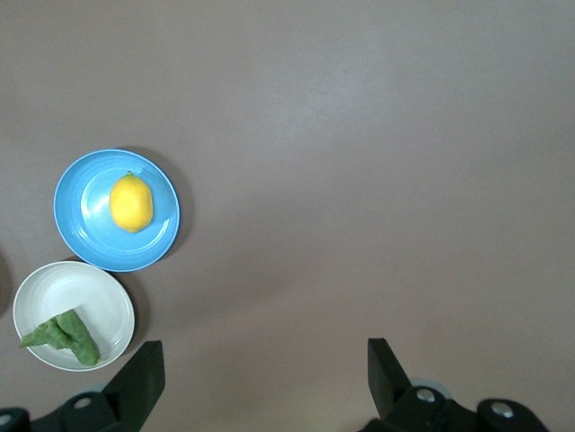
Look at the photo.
I'd like the distance from the camera to the lettuce seen at <64, 330>. A rough figure will do. Not visible? Then just say "missing". 58 centimetres
The surface at <458, 165> to the surface at <245, 134>, how far? A rough figure will do. 36 centimetres
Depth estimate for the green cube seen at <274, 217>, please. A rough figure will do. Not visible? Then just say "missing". missing
Where in the image do you see a lemon, and how far from the camera (in centimetres)? Not visible? Then just say "missing". <131, 202>, 51 centimetres
Check: the blue plate seen at <91, 237> nearer than 100 centimetres to camera? Not visible? Then just say "missing". yes
From this vantage point, how far off is the surface at <312, 386>? A rough figure will do. 64 centimetres
